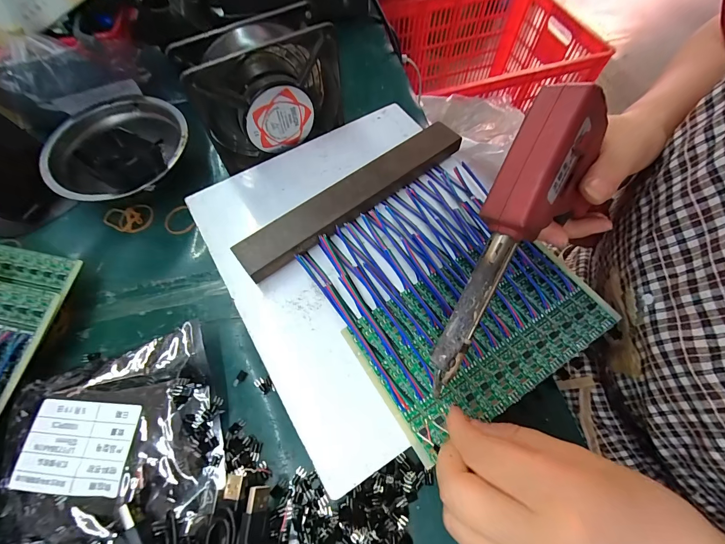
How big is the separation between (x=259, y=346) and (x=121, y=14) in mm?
390

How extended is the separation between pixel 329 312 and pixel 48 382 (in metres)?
0.200

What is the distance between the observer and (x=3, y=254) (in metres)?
0.261

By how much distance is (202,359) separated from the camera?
0.761 feet

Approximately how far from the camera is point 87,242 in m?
0.299

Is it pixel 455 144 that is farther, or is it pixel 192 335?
pixel 455 144

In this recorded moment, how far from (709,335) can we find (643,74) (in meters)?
2.091

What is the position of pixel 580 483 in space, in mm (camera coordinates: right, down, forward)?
(87, 85, 131)

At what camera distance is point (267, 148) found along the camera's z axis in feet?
0.971

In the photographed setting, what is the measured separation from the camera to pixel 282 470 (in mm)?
219

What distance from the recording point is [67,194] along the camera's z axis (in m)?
0.277

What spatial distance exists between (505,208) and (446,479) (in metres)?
0.139

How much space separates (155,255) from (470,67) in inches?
63.67

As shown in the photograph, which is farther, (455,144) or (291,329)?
(455,144)

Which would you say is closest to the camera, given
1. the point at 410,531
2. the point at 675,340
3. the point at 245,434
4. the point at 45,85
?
the point at 675,340

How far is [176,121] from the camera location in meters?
0.324

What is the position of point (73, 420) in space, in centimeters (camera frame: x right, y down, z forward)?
(-18.2, 9.4, 20.4)

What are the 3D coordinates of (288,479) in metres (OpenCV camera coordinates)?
(-0.049, 0.138, 0.216)

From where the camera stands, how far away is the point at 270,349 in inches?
8.71

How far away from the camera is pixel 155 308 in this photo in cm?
27.1

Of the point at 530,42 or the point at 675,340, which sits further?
the point at 530,42

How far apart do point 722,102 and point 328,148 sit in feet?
0.864

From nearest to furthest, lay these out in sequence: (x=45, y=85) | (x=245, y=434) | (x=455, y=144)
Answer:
(x=245, y=434) < (x=455, y=144) < (x=45, y=85)
